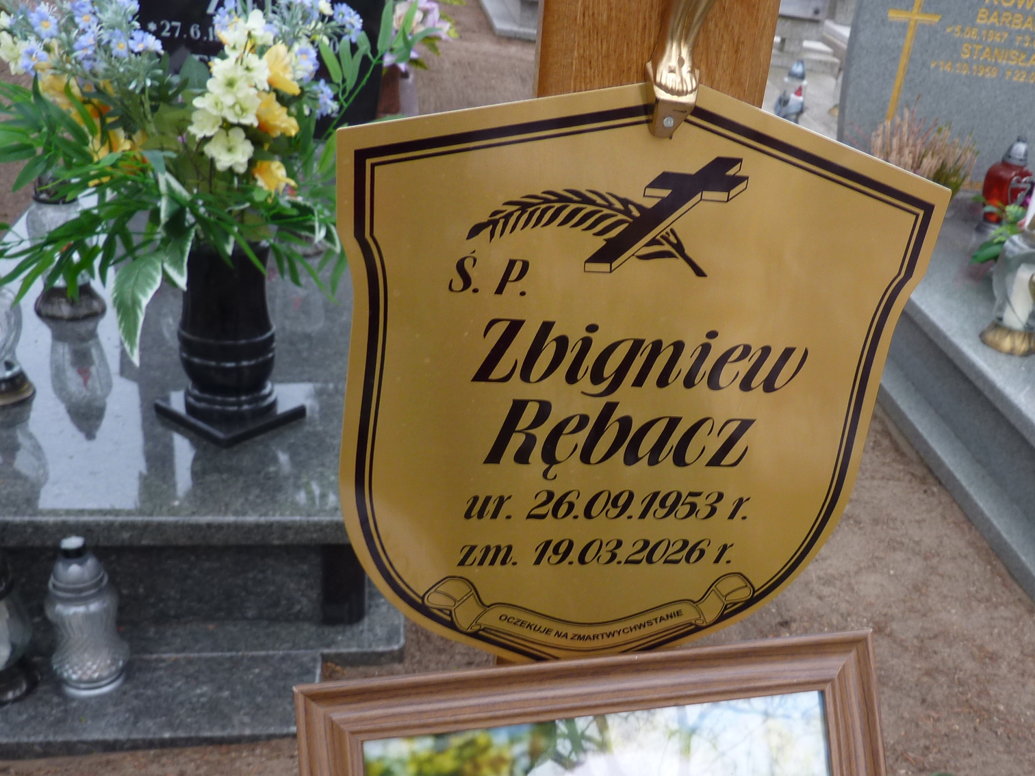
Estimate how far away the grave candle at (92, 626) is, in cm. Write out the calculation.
Edge pixels: (75, 536), (95, 696)
Real size ≈ 20.9 cm
Apparent size = √((95 - 75)² + (696 - 536)²) = 161 px
Focal length ≈ 1010 px
Distance from the camera = focal length × real size / apparent size = 1010 × 20.9 / 161 = 131.1 cm
